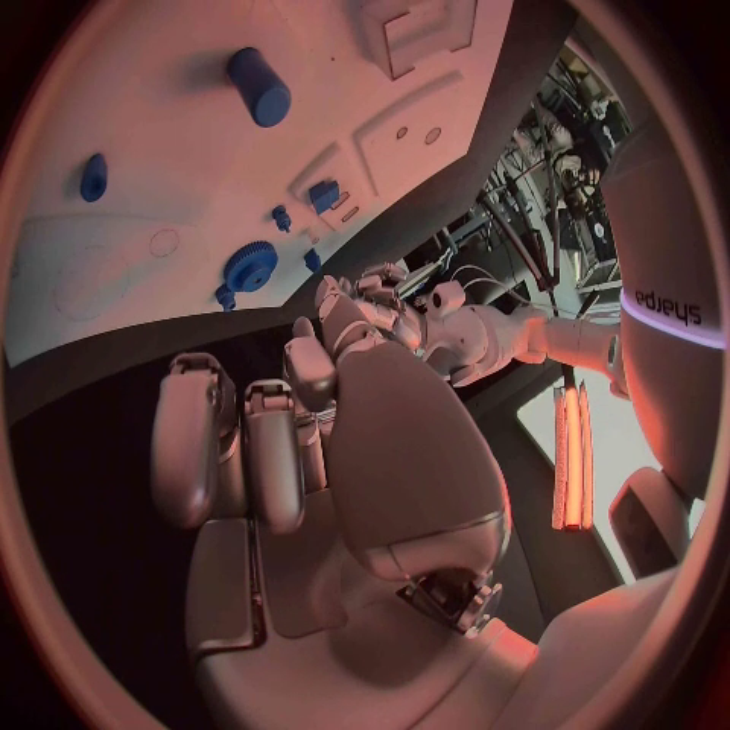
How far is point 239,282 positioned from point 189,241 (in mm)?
72

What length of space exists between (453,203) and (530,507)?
1727 millimetres

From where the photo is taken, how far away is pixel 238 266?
0.172 m

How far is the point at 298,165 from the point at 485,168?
0.428 m

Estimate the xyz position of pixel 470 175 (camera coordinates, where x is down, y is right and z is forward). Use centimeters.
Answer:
(-32.3, 23.5, 32.6)

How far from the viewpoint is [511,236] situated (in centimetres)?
53.4

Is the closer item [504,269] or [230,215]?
[230,215]

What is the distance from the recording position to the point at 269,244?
19.4 centimetres

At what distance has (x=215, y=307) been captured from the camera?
21.6cm

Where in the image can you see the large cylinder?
[259, 85]

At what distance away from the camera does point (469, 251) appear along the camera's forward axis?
4.317 ft

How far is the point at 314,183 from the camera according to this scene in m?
0.150

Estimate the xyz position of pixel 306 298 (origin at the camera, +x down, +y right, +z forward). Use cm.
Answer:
(-12.3, -12.4, 45.5)

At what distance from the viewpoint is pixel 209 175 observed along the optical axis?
0.087 meters

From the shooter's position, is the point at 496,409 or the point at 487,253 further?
the point at 496,409

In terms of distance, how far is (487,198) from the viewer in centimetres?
50.8

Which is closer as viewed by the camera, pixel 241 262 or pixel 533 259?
pixel 241 262

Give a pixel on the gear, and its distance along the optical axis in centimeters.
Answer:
(250, 269), 18.3 centimeters

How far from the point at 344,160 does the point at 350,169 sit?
1.8cm
